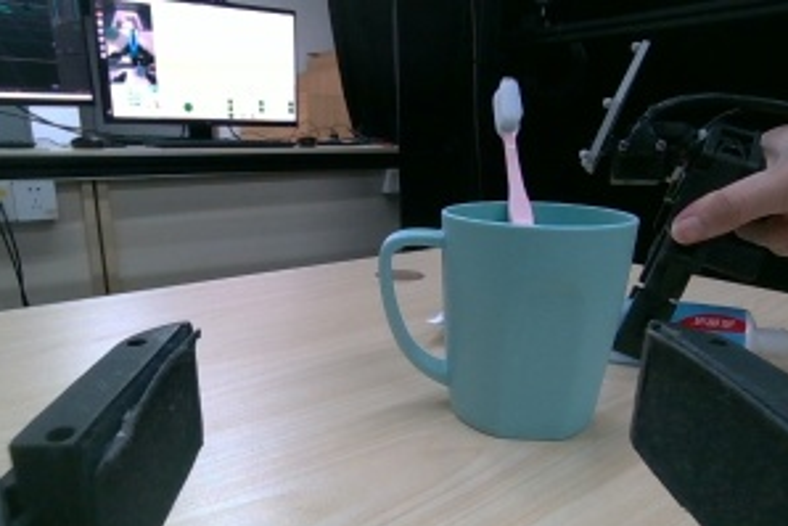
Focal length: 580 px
How far off is the handle @ <403, 239> from the teal mug @ <535, 278>? Answer in cm.

Roughly 6.7 cm

For a two-finger grasp, how wide is the teal mug @ <535, 278>? Answer in cm.

Roughly 10.4 cm

Can you tell how far the handle @ <403, 239> is from the camera? Answer in cm.

Roughly 27.1 cm

I want to know how far the teal mug @ <535, 278> is from the camera. Answer in cm.

Roughly 23.4 cm

